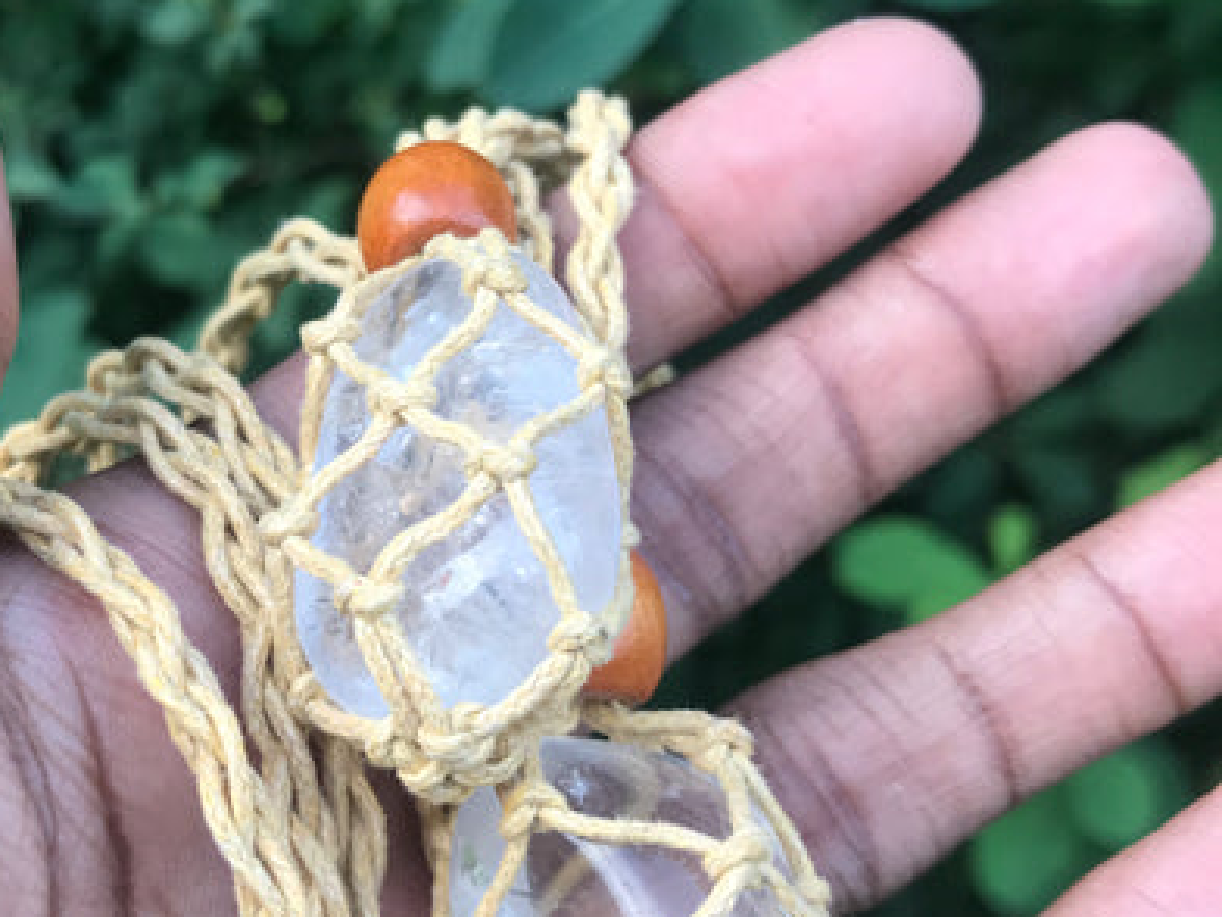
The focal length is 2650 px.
**Question:** I need the length of the orange bead at x=431, y=201. Answer in a sentence.
**Answer:** Along its longest axis, the orange bead at x=431, y=201 measures 0.013 metres.

